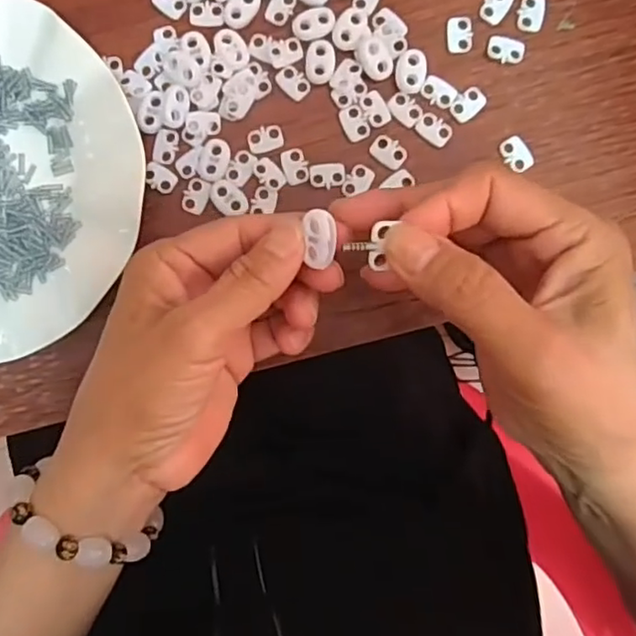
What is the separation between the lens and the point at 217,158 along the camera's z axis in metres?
0.313

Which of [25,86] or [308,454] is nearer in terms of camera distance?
[25,86]

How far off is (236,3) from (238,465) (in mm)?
252

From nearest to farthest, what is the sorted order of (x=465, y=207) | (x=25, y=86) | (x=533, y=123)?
(x=465, y=207) < (x=25, y=86) < (x=533, y=123)

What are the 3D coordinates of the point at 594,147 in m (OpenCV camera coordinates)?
(0.146, -0.093, 0.345)

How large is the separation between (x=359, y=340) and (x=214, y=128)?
0.450 ft

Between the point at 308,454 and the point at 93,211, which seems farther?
the point at 308,454

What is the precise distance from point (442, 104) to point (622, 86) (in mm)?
97

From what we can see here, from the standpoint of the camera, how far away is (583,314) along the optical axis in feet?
0.711

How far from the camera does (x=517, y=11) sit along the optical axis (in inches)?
12.89

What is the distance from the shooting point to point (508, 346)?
20.3 cm

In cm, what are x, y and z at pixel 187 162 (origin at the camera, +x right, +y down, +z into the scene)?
(-7.0, -8.4, 31.3)

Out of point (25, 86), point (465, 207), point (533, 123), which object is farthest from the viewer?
point (533, 123)

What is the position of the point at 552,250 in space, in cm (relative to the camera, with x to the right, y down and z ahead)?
(7.9, -2.4, 22.3)

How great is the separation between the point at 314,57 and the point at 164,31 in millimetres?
82

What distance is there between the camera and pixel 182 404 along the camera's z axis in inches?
8.32

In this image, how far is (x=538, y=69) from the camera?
33.5 centimetres

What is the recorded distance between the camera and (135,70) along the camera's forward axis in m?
0.306

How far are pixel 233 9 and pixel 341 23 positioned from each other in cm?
5.8

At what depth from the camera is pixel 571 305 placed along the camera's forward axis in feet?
0.717

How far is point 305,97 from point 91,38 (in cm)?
11.9

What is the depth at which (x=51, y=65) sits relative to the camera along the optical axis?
0.941ft
